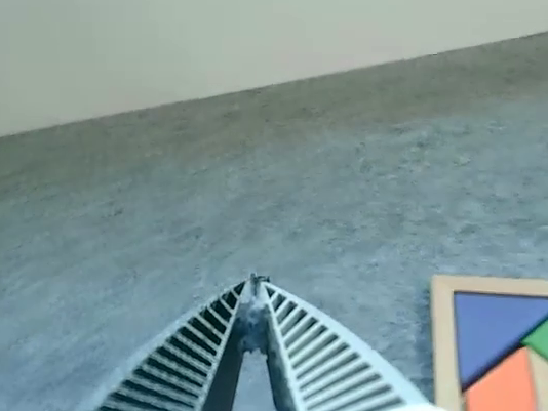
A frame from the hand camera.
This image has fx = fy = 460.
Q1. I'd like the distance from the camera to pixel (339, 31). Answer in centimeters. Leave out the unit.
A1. 42.9

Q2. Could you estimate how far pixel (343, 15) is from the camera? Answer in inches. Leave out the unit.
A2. 16.5

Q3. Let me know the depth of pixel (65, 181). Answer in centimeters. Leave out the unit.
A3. 38.1

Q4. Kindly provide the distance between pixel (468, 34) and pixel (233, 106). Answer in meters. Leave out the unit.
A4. 0.231

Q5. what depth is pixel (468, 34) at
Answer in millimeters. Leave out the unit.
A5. 442

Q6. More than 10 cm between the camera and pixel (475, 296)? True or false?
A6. true

